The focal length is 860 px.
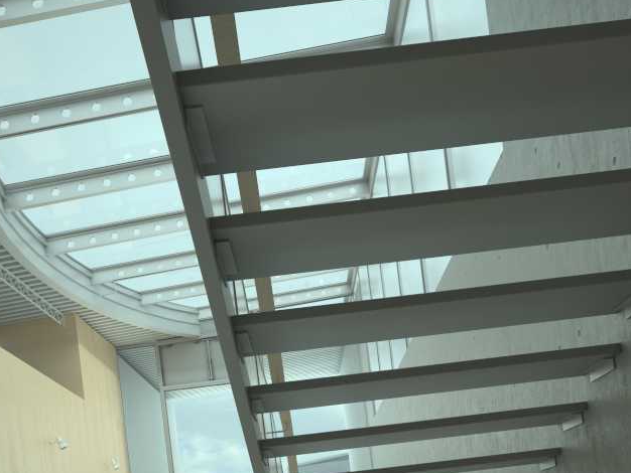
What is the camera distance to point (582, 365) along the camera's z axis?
145 inches

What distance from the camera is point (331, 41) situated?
30.2 ft

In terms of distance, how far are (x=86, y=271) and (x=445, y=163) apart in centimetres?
808

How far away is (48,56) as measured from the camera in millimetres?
8457

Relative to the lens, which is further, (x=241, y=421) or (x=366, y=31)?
(x=366, y=31)

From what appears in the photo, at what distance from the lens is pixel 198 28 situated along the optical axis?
8.55 m

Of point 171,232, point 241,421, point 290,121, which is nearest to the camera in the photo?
point 290,121

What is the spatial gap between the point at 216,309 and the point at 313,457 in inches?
552

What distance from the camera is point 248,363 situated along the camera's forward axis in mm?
4235

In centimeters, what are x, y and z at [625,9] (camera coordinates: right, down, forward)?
(110, -76, 349)

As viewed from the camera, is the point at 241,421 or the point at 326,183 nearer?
the point at 241,421

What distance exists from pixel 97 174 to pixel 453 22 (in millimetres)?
5441

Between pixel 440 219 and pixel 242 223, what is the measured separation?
2.01 ft

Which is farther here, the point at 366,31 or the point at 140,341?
the point at 140,341

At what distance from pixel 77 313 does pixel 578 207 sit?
12.5 meters

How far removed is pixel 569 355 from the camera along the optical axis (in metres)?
3.49

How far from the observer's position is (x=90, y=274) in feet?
45.6

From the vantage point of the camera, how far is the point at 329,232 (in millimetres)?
2766

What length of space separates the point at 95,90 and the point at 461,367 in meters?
6.50

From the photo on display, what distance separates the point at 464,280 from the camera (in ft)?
21.4

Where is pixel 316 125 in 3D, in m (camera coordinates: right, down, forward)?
(0.00, -0.27, 2.48)

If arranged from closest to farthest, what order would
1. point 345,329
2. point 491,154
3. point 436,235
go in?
point 436,235
point 345,329
point 491,154

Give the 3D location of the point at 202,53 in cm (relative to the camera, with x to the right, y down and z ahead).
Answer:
(-105, -159, 893)
